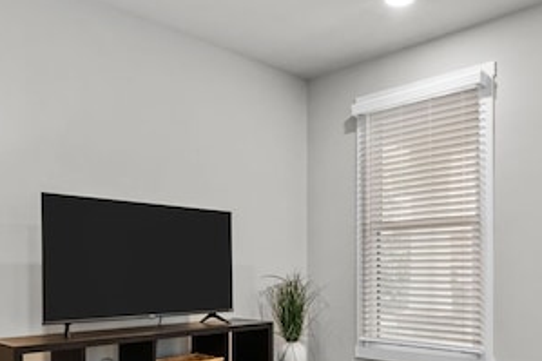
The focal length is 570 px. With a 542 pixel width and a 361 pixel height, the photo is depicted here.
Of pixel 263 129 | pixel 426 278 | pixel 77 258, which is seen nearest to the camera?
pixel 77 258

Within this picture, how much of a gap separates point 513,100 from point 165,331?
7.90ft

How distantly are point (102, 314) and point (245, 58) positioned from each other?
2114 millimetres

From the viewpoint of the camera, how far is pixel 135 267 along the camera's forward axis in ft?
10.8

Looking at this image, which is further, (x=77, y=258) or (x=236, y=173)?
(x=236, y=173)

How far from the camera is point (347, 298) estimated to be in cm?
417

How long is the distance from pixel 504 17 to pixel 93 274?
279cm

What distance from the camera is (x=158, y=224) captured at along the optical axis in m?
3.44

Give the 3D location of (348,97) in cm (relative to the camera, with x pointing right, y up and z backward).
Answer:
(60, 61, -439)

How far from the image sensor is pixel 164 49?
388 centimetres

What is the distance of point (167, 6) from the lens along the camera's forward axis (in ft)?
12.0

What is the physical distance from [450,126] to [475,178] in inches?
15.6

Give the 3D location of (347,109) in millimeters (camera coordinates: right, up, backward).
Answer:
(588, 518, -4389)

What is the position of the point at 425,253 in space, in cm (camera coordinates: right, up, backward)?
(103, -48, -372)

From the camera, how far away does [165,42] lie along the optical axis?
3901mm

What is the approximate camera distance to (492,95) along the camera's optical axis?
11.3 ft

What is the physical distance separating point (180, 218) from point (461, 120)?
1847 millimetres

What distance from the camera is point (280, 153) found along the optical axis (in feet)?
14.7

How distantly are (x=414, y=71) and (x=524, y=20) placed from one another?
2.65 feet

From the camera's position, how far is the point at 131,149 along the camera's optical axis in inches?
143

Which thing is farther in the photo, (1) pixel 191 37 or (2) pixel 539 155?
(1) pixel 191 37

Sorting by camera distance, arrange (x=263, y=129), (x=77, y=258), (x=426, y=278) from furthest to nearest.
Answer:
(x=263, y=129) > (x=426, y=278) > (x=77, y=258)

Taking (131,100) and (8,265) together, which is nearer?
(8,265)
